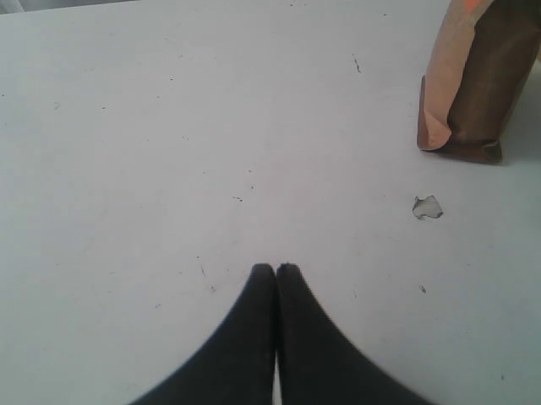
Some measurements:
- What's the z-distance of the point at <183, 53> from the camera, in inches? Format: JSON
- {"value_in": 20.0}
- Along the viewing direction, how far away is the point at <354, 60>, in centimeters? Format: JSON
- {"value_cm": 46.4}
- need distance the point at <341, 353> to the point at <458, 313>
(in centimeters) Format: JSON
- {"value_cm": 19.5}
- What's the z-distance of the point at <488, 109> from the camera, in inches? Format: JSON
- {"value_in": 12.0}
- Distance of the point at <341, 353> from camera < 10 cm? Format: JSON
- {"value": true}
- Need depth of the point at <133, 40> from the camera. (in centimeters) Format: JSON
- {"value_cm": 54.3}
